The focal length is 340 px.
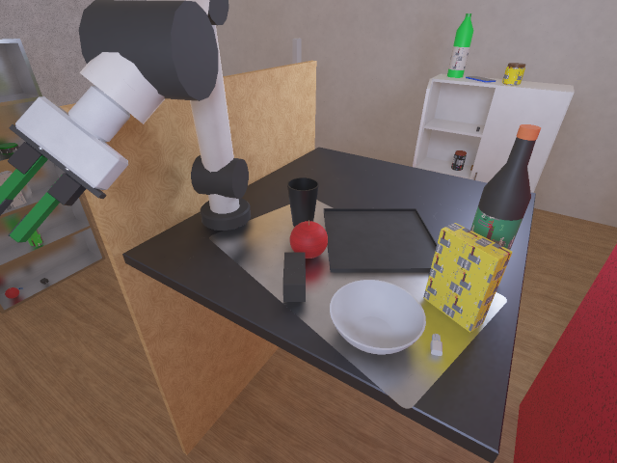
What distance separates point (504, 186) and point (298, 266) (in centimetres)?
38.6

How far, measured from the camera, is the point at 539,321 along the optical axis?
181.7cm

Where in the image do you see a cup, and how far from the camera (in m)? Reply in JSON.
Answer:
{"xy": [303, 199], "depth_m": 0.789}

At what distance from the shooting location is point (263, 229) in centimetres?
84.3

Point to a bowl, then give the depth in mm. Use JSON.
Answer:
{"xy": [377, 316], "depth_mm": 597}

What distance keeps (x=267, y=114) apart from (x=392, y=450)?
1.281 m

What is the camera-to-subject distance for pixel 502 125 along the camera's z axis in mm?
1835

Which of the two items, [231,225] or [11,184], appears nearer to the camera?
[11,184]

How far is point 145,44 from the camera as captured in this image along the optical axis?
0.328 meters

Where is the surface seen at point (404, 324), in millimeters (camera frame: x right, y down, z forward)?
(160, 155, 570)

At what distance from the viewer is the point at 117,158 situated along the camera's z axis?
358 millimetres

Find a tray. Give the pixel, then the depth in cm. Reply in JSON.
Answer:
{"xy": [378, 240], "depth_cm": 79.9}

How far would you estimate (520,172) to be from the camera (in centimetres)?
56.6

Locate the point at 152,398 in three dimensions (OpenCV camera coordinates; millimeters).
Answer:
(-654, 702, 1436)

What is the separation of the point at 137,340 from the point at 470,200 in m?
1.618

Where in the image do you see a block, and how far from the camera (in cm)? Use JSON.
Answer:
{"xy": [294, 277], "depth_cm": 62.5}

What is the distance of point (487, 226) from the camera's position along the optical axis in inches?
24.23

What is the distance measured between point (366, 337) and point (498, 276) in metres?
0.225

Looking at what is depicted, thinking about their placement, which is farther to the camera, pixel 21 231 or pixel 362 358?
pixel 362 358

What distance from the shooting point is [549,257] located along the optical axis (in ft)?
7.557

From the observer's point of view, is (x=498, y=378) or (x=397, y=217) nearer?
(x=498, y=378)
